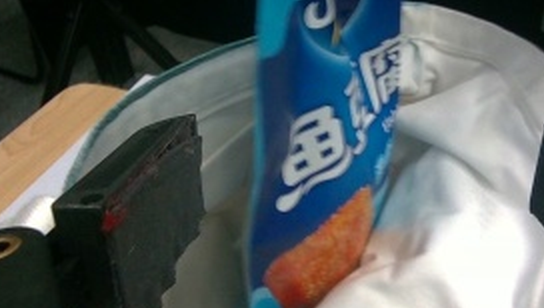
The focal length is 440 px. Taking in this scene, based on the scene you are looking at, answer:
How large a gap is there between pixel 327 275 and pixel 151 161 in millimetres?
163

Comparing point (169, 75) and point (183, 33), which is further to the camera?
point (183, 33)

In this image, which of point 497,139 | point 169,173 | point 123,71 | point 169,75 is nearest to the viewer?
point 169,173

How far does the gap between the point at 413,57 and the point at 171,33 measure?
4.717 ft

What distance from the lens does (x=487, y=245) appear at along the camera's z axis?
8.69 inches

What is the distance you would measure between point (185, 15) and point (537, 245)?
1.429 meters

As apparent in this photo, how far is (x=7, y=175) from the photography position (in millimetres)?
409

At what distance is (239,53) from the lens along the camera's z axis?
0.215 m

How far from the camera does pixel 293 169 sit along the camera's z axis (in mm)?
178

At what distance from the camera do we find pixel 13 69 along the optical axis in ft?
5.264

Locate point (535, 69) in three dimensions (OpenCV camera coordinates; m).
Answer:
(0.164, -0.053, 0.249)

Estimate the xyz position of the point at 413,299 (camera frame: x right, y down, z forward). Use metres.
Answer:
(0.069, 0.071, 0.209)

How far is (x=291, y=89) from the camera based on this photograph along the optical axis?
15.5cm

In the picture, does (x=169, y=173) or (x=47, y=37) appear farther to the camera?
(x=47, y=37)

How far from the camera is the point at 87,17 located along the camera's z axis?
4.405 ft

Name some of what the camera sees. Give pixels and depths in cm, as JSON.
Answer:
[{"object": "pouch", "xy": [331, 139], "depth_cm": 18.5}]

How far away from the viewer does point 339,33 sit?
171 millimetres

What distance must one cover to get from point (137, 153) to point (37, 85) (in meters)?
1.655
